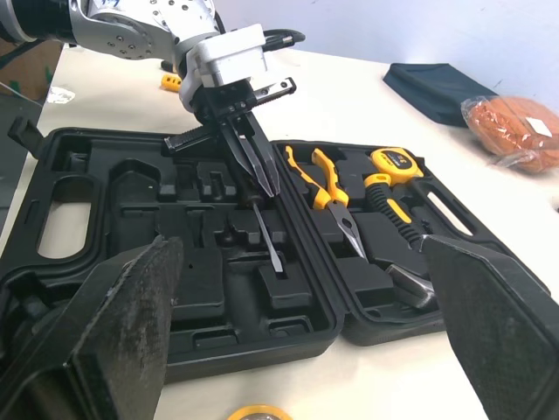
Query: The spot at pixel (478, 290) or the flat screwdriver near (266, 240): which one is nearer the camera?
Result: the spot at pixel (478, 290)
Query: camera to the spot at pixel (157, 342) distance pls
Result: 3 inches
Query: Pick the nearer of the spot at pixel (233, 353) and the spot at pixel (313, 178).
Result: the spot at pixel (233, 353)
Query: Range to the spot at pixel (518, 178)?
Result: 21 inches
Query: What is the depth value of the spot at pixel (150, 320)?
Result: 3 inches
Query: how far the spot at pixel (518, 178) from the flat screwdriver near (266, 240)
Result: 19 inches
Query: Distance of the spot at pixel (302, 357) from camera < 20 inches? Return a boolean.
Result: true
